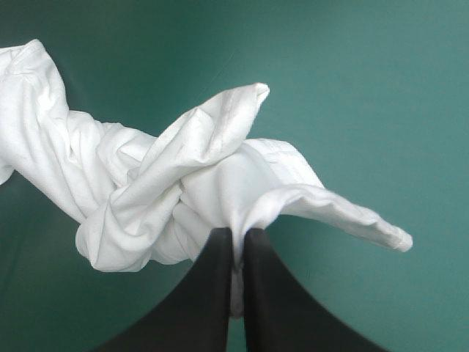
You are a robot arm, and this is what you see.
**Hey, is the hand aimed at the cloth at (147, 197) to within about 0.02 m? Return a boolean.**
false

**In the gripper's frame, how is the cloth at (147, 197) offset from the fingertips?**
0.051 m left, then 0.021 m down, then 0.083 m forward

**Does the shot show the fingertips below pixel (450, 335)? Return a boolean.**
false

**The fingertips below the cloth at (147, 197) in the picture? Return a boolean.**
true

